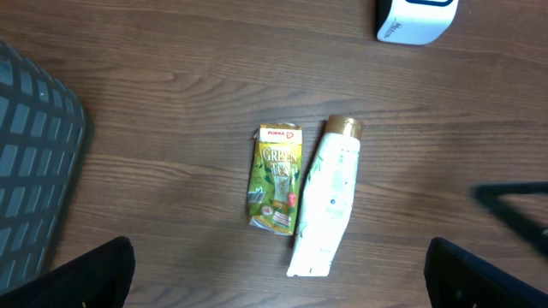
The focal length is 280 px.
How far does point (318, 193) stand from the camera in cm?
35.2

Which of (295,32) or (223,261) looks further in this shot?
(295,32)

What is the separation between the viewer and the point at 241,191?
14.85 inches

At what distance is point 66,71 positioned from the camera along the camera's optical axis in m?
0.369

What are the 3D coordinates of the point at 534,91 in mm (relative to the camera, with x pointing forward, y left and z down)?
(433, -409, -101)

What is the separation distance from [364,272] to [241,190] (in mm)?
204

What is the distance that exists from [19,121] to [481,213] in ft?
1.827

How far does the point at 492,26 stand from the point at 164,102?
1.692ft

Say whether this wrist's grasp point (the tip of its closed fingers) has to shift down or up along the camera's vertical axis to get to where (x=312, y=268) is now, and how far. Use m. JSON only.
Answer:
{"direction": "down", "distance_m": 0.106}

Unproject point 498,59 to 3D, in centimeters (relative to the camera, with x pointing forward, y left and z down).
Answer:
(43.2, -35.1, -15.1)

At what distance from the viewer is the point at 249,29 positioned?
398mm

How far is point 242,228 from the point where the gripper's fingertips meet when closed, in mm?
289

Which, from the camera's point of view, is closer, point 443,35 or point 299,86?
point 299,86

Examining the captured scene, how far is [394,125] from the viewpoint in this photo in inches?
16.00

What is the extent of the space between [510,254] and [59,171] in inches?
23.70

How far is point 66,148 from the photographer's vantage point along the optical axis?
297 mm

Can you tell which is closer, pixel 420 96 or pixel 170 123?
pixel 170 123

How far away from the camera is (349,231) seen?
0.387 m

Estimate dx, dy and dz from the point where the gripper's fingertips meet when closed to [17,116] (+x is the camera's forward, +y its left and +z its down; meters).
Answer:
(0.125, 0.205, -0.065)

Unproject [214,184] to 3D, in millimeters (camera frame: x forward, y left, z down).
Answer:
(375, 82, 39)

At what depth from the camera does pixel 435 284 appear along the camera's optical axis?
0.084 m

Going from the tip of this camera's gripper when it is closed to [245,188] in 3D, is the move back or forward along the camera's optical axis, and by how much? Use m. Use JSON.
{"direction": "forward", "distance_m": 0.283}

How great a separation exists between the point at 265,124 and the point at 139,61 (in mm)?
198

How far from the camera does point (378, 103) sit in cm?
40.7

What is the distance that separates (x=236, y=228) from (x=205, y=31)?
27.9 centimetres
